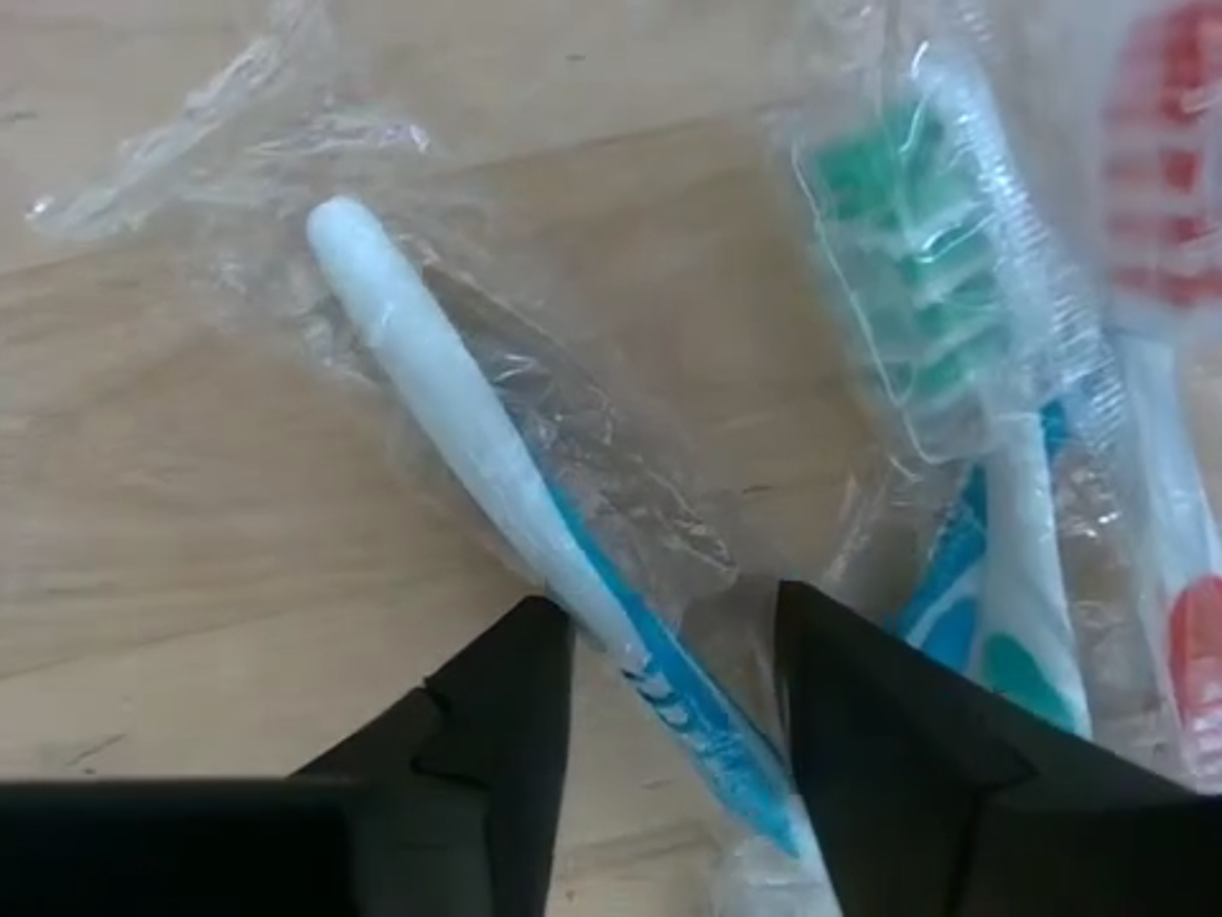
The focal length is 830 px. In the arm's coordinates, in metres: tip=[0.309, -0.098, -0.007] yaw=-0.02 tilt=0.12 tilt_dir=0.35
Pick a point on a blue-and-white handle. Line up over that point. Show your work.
Blue-and-white handle: pixel (660, 701)
Spot straight below the gripper: (668, 610)
Error right in the image ≈ -0.002 m
Error up in the image ≈ -0.009 m
Image right, in the arm's axes = (cos(yaw), sin(yaw)) = (cos(-0.02), sin(-0.02)) = (1.000, -0.020)
Image up, in the arm's axes = (-sin(yaw), cos(yaw)) = (0.020, 1.000)
Move = error right * image right + error up * image up = -0.002 * (1.000, -0.020) + (-0.009) * (0.020, 1.000) = (-0.002, -0.009) m
Target = tip + move = (0.309, -0.098) + (-0.002, -0.009) = (0.307, -0.107) m
Length of the move = sqrt((-0.002)^2 + (-0.009)^2) = 0.009 m
Lined up already (within 0.02 m)? 0.009 < 0.02, so yes
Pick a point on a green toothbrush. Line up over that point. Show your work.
Green toothbrush: pixel (955, 255)
Spot straight below the gripper: (668, 610)
Error right in the image ≈ 0.038 m
Error up in the image ≈ 0.046 m
Image right, in the arm's axes = (cos(yaw), sin(yaw)) = (cos(-0.02), sin(-0.02)) = (1.000, -0.020)
Image up, in the arm's axes = (-sin(yaw), cos(yaw)) = (0.020, 1.000)
Move = error right * image right + error up * image up = 0.038 * (1.000, -0.020) + 0.046 * (0.020, 1.000) = (0.039, 0.045) m
Target = tip + move = (0.309, -0.098) + (0.039, 0.045) = (0.348, -0.053) m
Length of the move = sqrt(0.039^2 + 0.045^2) = 0.060 m
Lined up already (within 0.02 m)? 0.060 >= 0.02, so no
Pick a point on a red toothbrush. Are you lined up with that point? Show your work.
Red toothbrush: pixel (1162, 439)
Spot straight below the gripper: (668, 610)
Error right in the image ≈ 0.069 m
Error up in the image ≈ 0.021 m
Image right, in the arm's axes = (cos(yaw), sin(yaw)) = (cos(-0.02), sin(-0.02)) = (1.000, -0.020)
Image up, in the arm's axes = (-sin(yaw), cos(yaw)) = (0.020, 1.000)
Move = error right * image right + error up * image up = 0.069 * (1.000, -0.020) + 0.021 * (0.020, 1.000) = (0.069, 0.020) m
Target = tip + move = (0.309, -0.098) + (0.069, 0.020) = (0.378, -0.078) m
Length of the move = sqrt(0.069^2 + 0.020^2) = 0.072 m
Lined up (within 0.02 m)? 0.072 >= 0.02, so no
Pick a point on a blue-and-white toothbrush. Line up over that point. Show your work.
Blue-and-white toothbrush: pixel (497, 485)
Spot straight below the gripper: (668, 610)
Error right in the image ≈ -0.021 m
Error up in the image ≈ 0.019 m
Image right, in the arm's axes = (cos(yaw), sin(yaw)) = (cos(-0.02), sin(-0.02)) = (1.000, -0.020)
Image up, in the arm's axes = (-sin(yaw), cos(yaw)) = (0.020, 1.000)
Move = error right * image right + error up * image up = -0.021 * (1.000, -0.020) + 0.019 * (0.020, 1.000) = (-0.021, 0.019) m
Target = tip + move = (0.309, -0.098) + (-0.021, 0.019) = (0.288, -0.079) m
Length of the move = sqrt((-0.021)^2 + 0.019^2) = 0.028 m
Lined up already (within 0.02 m)? 0.028 >= 0.02, so no
